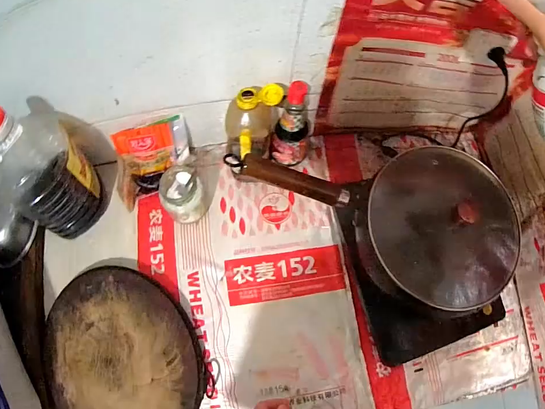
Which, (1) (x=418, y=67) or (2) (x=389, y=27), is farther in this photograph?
(1) (x=418, y=67)

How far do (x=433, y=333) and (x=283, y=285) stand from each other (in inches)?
11.47

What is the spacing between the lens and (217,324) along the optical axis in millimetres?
628

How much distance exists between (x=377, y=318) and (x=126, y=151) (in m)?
0.553

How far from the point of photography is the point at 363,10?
1.451 feet

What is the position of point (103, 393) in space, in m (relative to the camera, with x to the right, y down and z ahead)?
(-0.345, 0.326, 0.548)

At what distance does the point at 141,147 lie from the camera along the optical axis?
644 mm

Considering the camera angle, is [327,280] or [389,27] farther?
[327,280]

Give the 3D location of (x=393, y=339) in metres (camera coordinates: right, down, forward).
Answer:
(0.206, 0.239, 0.571)

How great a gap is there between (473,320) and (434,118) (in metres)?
0.450

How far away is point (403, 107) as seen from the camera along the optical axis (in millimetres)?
684

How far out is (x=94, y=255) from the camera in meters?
0.683

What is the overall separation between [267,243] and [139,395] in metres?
0.381

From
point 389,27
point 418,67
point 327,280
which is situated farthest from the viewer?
point 327,280

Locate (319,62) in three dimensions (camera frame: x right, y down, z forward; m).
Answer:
(0.064, -0.232, 0.548)

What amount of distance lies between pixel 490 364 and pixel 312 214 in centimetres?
48.9

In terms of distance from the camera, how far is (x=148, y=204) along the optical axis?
0.713 metres

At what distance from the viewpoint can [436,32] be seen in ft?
1.563

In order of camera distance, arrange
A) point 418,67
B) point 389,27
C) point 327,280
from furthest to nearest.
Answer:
point 327,280, point 418,67, point 389,27

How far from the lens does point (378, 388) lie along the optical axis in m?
0.578

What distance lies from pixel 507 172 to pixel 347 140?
0.361 meters

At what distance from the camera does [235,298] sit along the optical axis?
25.38 inches
